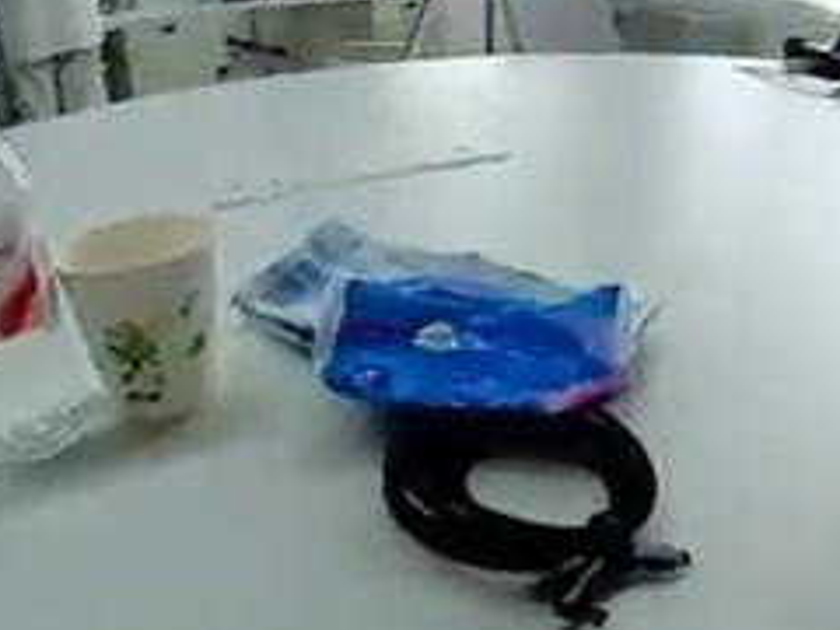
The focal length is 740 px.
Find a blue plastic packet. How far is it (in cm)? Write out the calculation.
Position in the image: (425, 341)
Endpoints: (320, 338), (628, 350)
Size in pixels = √((628 − 320)² + (350 − 338)²) = 308 px
Actual size ≈ 13.4 cm
Distance from the camera = focal length × actual size ÷ size in pixels = 740 × 13.4 ÷ 308 = 32.2 cm
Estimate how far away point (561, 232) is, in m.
0.520
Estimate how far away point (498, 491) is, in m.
0.290
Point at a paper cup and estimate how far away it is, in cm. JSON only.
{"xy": [138, 278], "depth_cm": 28.4}
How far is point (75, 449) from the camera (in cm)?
31.8
